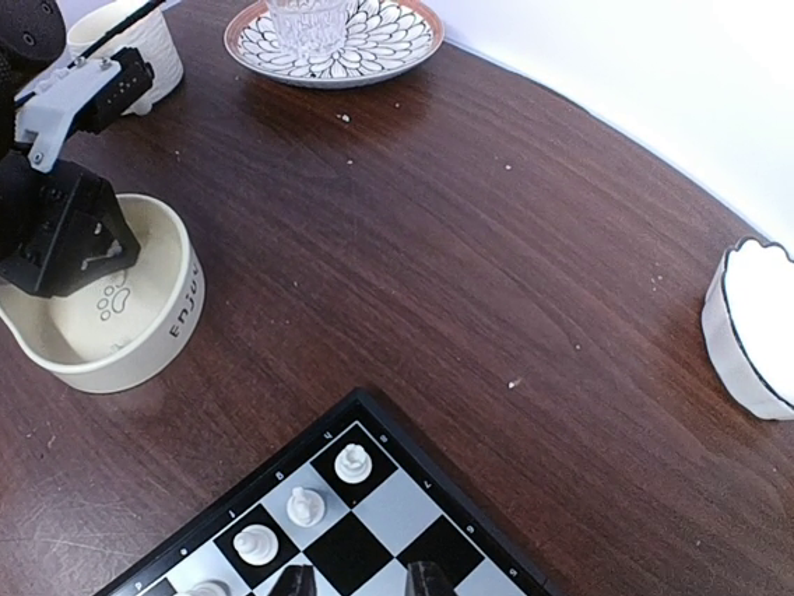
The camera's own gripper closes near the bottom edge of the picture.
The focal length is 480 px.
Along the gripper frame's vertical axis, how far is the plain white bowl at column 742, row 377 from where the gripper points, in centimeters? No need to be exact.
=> down: 3 centimeters
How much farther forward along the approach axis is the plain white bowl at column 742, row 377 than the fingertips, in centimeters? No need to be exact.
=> 14 centimeters
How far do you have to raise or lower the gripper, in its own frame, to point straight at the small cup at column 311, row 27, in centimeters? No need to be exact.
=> up: 19 centimeters
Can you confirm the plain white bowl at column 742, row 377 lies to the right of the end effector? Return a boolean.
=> true
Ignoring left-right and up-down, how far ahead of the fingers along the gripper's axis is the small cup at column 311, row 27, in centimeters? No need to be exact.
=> 39 centimeters
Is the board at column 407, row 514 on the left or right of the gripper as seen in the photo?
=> right
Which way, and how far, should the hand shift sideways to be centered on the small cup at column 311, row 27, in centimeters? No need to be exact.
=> left: 4 centimeters
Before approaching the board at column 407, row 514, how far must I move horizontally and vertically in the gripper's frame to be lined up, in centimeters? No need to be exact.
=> right: 2 centimeters and down: 8 centimeters
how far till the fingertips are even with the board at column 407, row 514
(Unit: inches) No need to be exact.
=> 4 inches
